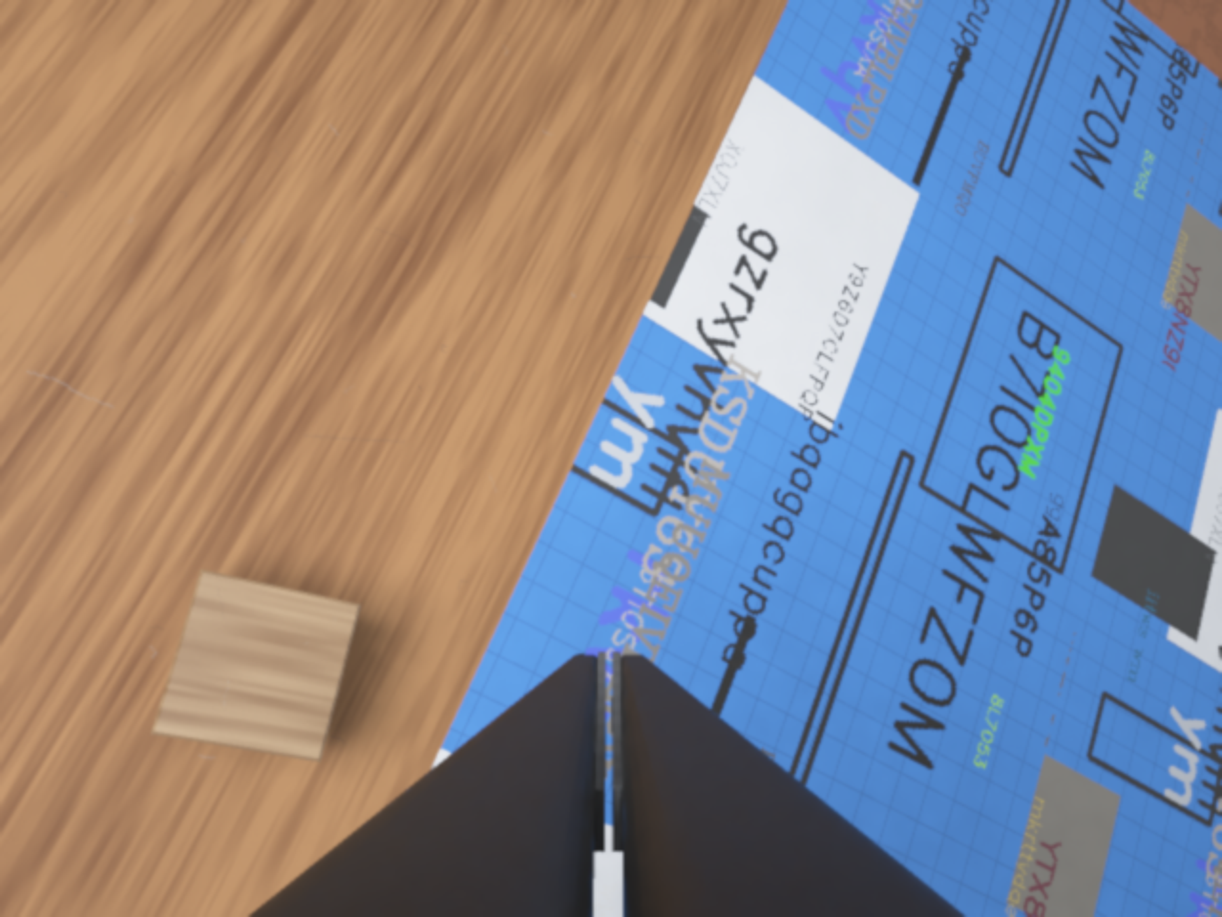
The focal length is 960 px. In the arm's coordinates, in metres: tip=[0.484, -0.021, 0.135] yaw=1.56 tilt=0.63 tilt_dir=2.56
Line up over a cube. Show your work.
Cube: pixel (256, 667)
Spot straight below the gripper: (376, 658)
Error right in the picture ≈ -0.034 m
Error up in the picture ≈ -0.001 m
Picture right, in the arm's axes = (cos(yaw), sin(yaw)) = (cos(1.56), sin(1.56)) = (0.011, 1.000)
Picture up, in the arm's axes = (-sin(yaw), cos(yaw)) = (-1.000, 0.011)
Move = error right * picture right + error up * picture up = -0.034 * (0.011, 1.000) + (-0.001) * (-1.000, 0.011) = (0.001, -0.034) m
Goal = tip + move = (0.484, -0.021) + (0.001, -0.034) = (0.485, -0.055) m
Distance to move = sqrt(0.001^2 + (-0.034)^2) = 0.034 m
Lined up before the move (within 0.02 m)? 0.034 >= 0.02, so no
